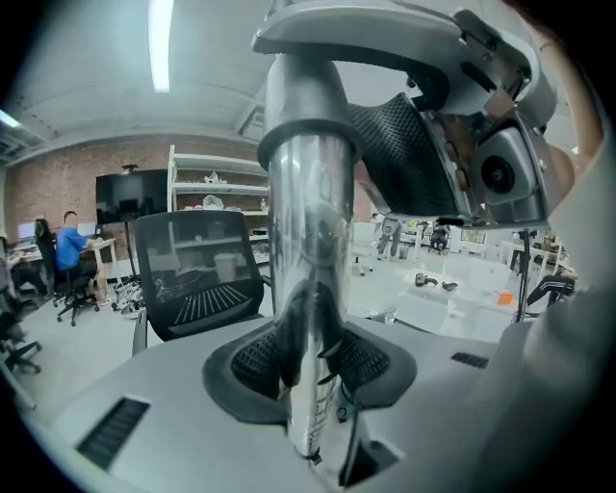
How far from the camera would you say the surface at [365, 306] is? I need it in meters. 1.642
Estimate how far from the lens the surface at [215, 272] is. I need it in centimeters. 58.3
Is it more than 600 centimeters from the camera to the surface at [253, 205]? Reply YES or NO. NO
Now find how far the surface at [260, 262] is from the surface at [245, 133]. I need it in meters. 2.685
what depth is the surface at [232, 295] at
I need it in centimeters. 61.4
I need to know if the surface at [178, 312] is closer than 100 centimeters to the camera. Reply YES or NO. YES
